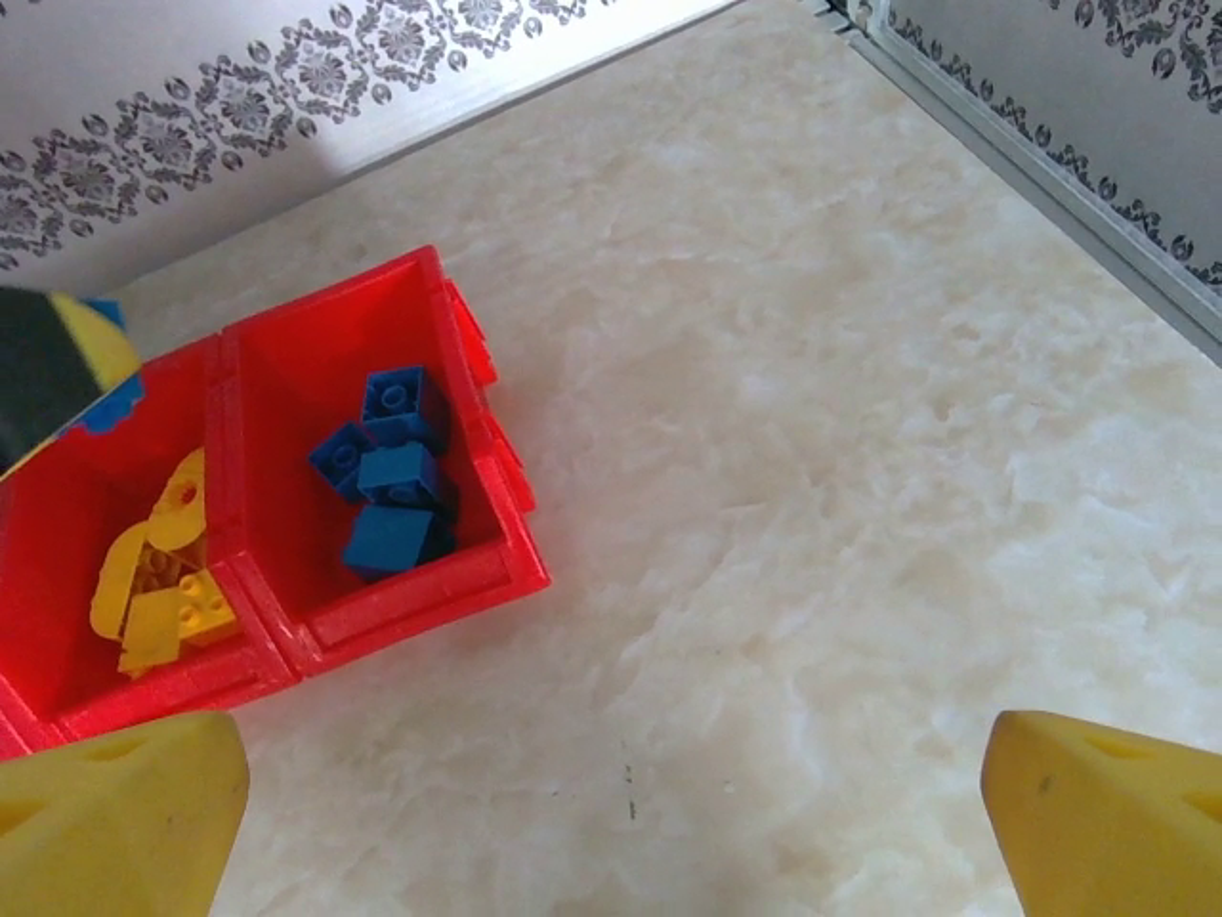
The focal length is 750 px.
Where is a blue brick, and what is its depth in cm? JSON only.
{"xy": [337, 459], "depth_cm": 39.8}
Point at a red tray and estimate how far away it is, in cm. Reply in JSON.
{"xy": [256, 392], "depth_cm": 37.4}
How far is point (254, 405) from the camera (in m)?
0.367
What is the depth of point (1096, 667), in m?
0.291
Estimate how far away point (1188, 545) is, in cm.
30.6
